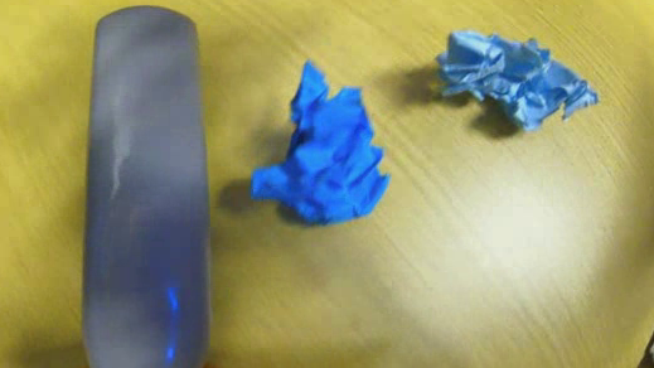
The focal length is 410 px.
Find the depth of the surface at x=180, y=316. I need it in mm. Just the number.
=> 92
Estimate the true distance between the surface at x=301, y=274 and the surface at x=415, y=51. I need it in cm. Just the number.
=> 11.9
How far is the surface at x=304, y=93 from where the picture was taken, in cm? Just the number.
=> 14.2
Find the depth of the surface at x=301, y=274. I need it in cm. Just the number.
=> 15.5
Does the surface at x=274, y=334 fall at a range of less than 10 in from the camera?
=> Yes.
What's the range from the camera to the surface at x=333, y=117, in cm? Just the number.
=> 13.9
